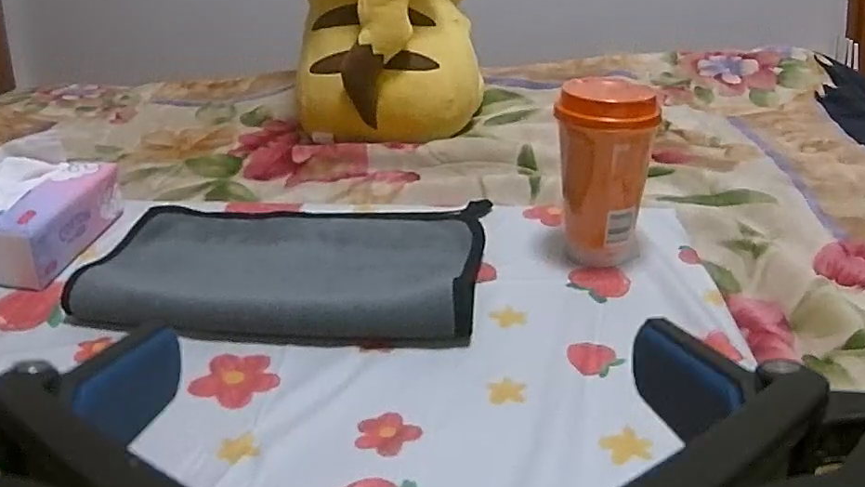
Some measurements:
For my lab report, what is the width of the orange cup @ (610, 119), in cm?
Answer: 6.5 centimetres
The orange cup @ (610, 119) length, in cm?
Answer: 14.6 centimetres
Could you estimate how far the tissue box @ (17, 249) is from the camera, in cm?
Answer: 49.5 centimetres
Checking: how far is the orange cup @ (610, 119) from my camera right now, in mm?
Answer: 477 millimetres
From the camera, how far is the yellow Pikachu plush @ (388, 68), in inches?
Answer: 32.0 inches
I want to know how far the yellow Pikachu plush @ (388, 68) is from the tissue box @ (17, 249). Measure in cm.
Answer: 47.1 centimetres
